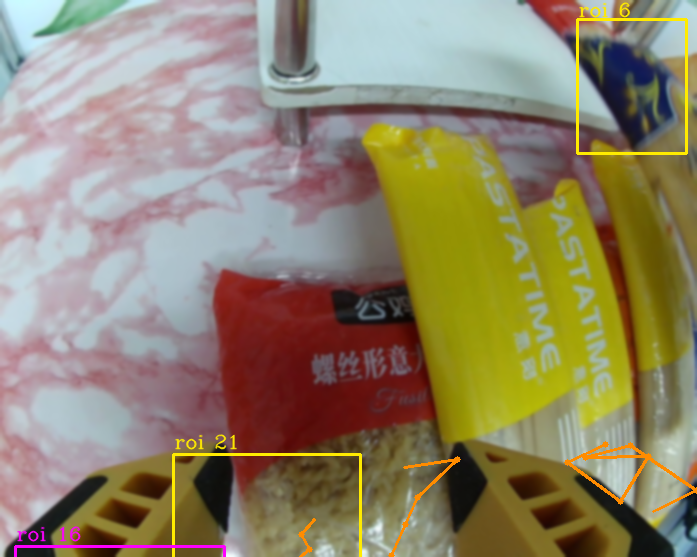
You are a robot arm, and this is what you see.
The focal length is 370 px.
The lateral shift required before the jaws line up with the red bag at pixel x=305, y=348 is 6 mm to the left.
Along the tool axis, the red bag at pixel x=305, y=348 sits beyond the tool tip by 66 mm.
